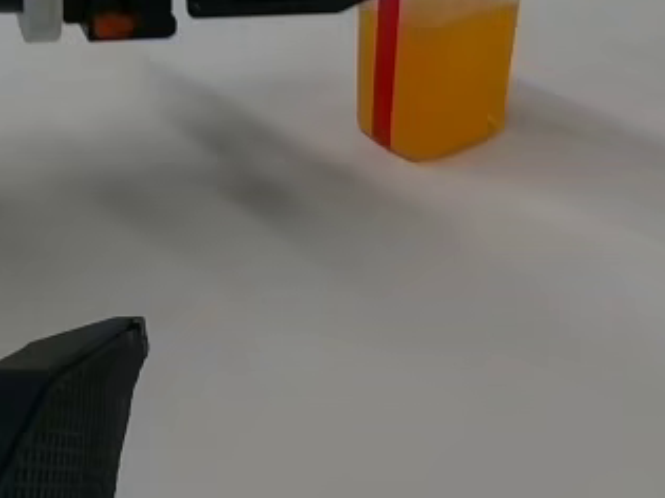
- Would you say the spot at (x=72, y=20) or the spot at (x=431, y=26) is farther from the camera?
= spot at (x=431, y=26)
- Where along the depth axis is the spot at (x=573, y=258), counting from the camera (m)?
= 0.284
- How far away does the spot at (x=511, y=254) sit from the point where this was shot (m)?
= 0.285
- What is the depth value of the spot at (x=461, y=224) (m)?
= 0.299
- Is the spot at (x=503, y=152) more than 0.7 m from where the picture was taken? Write 1 for yes and 0 for no.
= 0
- Can you tell how far the spot at (x=167, y=212) is from the camera (m)?
= 0.298
- How far would I have to move to get from the spot at (x=511, y=254) to the spot at (x=167, y=212) in a straight line (m)?
= 0.122
